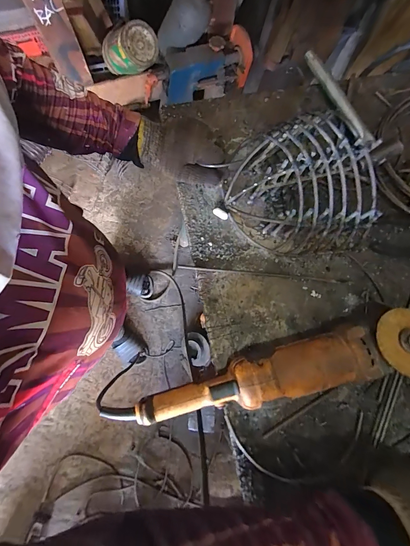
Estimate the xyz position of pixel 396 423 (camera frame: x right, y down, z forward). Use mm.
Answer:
(268, 204, 458)

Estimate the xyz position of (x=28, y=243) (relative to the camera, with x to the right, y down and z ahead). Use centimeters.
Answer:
(-16.1, -2.9, 23.9)

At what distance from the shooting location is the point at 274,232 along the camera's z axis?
46.4cm

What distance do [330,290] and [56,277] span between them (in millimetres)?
400

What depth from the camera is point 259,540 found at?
261mm

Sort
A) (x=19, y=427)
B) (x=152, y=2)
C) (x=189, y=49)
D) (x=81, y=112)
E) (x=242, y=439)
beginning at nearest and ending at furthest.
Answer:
(x=19, y=427), (x=81, y=112), (x=242, y=439), (x=189, y=49), (x=152, y=2)

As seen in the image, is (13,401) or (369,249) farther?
(369,249)

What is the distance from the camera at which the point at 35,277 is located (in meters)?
0.254

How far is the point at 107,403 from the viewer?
1272 millimetres

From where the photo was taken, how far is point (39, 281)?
0.258m

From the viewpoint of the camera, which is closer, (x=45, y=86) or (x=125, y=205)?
(x=45, y=86)

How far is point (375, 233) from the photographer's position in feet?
1.607

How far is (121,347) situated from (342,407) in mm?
970

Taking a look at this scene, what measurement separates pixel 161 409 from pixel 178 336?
92.4cm

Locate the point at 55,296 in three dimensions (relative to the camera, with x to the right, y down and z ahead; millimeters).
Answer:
(-153, 21, 277)

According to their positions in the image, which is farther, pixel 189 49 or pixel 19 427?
pixel 189 49

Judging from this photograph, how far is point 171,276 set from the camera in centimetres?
130.9

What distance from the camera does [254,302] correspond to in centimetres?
45.1

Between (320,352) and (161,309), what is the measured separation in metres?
0.980

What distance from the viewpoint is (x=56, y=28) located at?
2.883 ft

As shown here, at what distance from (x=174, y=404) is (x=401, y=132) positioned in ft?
2.004

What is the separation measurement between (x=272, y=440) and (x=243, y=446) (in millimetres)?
42

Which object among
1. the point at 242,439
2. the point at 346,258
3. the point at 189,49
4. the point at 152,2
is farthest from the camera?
the point at 152,2
